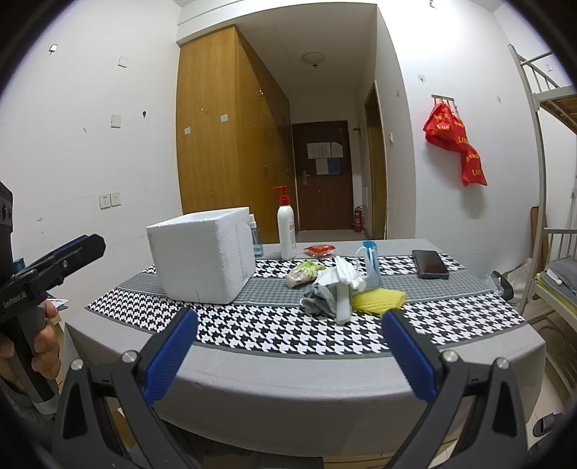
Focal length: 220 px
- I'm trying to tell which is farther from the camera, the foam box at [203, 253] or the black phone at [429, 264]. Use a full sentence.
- Of the foam box at [203, 253] and the black phone at [429, 264], the one with the larger depth is the black phone.
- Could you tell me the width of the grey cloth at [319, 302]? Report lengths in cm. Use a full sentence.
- To fit around the grey cloth at [319, 302], the fingers should spread 5.5 cm.
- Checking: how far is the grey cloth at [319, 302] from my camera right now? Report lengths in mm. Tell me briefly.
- The grey cloth at [319, 302] sits 339 mm from the camera.
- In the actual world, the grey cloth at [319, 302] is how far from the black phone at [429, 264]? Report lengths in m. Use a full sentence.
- Measured in 3D, the distance from the grey cloth at [319, 302] to the black phone at [429, 264] is 0.312 m.
